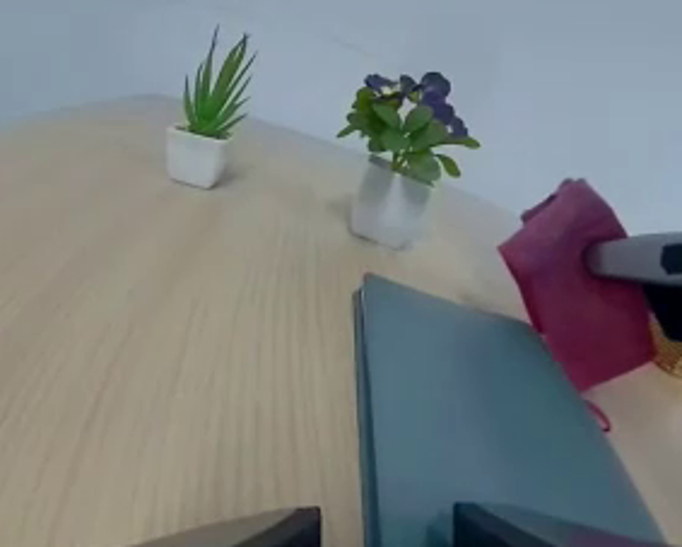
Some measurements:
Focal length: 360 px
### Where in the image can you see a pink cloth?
(572,285)

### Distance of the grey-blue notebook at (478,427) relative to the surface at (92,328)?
185 mm

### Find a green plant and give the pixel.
(206,114)

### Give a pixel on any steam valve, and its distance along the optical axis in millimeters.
not in view

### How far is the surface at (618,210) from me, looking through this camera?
953 mm

